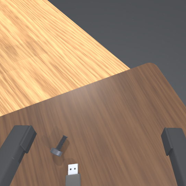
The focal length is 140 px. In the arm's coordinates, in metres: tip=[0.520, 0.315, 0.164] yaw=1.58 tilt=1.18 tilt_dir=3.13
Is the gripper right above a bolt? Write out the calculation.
Bolt: at (59, 147)
Spot straight below the gripper: (99, 144)
Gap right in the image ≈ -0.053 m
Gap up in the image ≈ -0.007 m
Image right, in the arm's axes = (cos(yaw), sin(yaw)) = (cos(1.58), sin(1.58)) = (-0.009, 1.000)
Image up, in the arm's axes = (-sin(yaw), cos(yaw)) = (-1.000, -0.009)
Move = gap right × image right + gap up × image up = -0.053 × (-0.009, 1.000) + (-0.007) × (-1.000, -0.009) = (0.007, -0.053) m
Goal = tip + move = (0.520, 0.315) + (0.007, -0.053) = (0.527, 0.262) m
Length of the move = √(0.007² + (-0.053)²) = 0.053 m
Lined up (within 0.02 m)? 0.053 ≥ 0.02, so no
